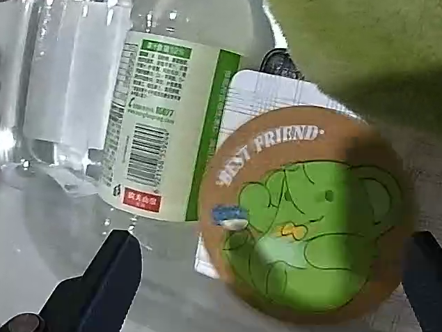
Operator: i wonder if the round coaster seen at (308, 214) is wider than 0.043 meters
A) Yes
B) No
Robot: A
